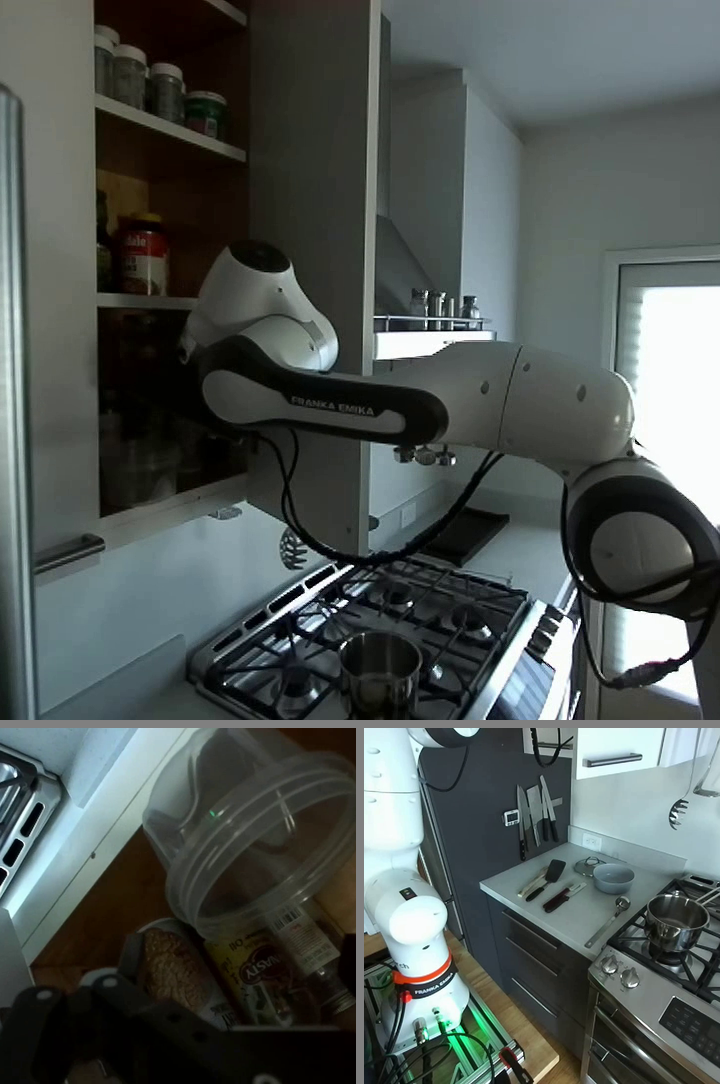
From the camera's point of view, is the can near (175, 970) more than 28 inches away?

No

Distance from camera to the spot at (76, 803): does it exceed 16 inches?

Yes

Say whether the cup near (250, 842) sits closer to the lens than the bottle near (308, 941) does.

Yes

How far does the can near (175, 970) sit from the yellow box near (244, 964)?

2.5 inches

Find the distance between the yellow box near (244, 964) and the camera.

12.7 inches

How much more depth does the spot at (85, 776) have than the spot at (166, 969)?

17.5 inches

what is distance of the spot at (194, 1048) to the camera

3.2 inches

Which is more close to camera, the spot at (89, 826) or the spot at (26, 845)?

The spot at (89, 826)

